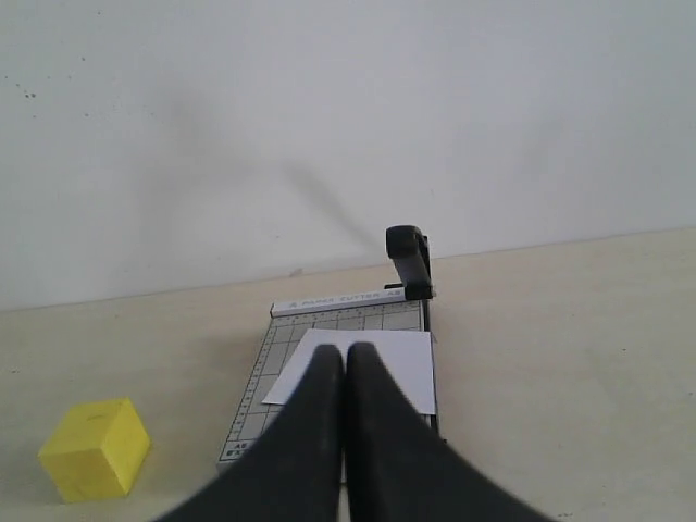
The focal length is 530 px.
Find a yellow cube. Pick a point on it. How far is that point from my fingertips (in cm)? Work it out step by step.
Where the fingertips would meet: at (344, 380), depth ≈ 12.0 cm
Yellow cube: at (92, 456), depth ≈ 46.4 cm
Forward = object depth - fingertip depth = 46.4 - 12.0 = 34.4 cm
Right of the fingertips ≈ -21.7 cm
Down from the fingertips ≈ 15.5 cm
Straight-line distance = √(forward² + right² + down²) = √(34.4² + (-21.7)² + 15.5²) = 43.5 cm
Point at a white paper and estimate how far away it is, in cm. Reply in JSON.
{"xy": [405, 350], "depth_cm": 52.0}
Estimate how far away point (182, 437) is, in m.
0.536
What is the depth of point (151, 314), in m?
0.781
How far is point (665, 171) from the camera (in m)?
0.653
